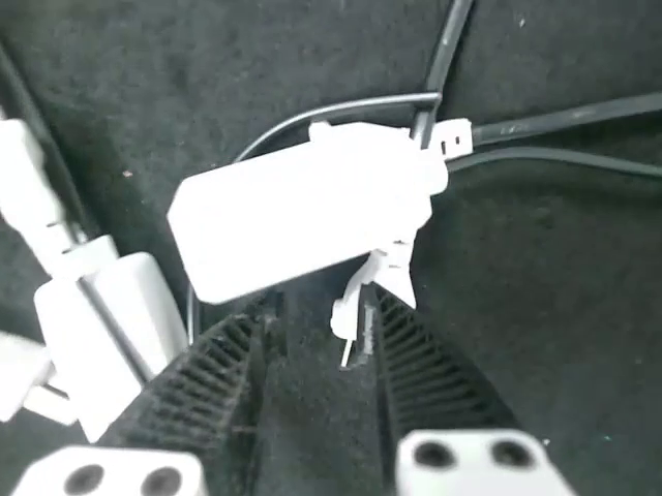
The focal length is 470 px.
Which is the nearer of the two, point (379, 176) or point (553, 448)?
point (379, 176)

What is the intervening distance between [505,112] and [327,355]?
0.085 metres

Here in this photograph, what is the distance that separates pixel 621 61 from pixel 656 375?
0.095 metres

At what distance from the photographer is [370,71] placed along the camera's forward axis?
11.9 centimetres

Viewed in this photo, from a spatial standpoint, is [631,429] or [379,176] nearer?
[379,176]

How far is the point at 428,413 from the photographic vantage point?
0.087m

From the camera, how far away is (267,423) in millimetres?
152

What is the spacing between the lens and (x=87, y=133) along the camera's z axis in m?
0.124

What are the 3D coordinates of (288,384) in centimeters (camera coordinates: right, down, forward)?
(-1.1, 4.5, 14.7)

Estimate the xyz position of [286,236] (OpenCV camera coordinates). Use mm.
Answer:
(-8, -1, 100)

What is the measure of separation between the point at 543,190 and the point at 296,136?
6.8 centimetres

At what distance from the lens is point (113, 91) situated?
0.121 metres

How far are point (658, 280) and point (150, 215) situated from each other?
0.476ft

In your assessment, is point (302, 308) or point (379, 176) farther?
point (302, 308)

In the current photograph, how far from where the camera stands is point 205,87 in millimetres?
120

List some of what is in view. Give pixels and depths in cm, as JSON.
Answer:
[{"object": "white socket block", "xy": [301, 212], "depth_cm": 9.9}, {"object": "small white plug", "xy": [374, 280], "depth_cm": 12.5}]

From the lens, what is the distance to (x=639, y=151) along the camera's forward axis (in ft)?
0.407

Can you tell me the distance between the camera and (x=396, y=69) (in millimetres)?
118
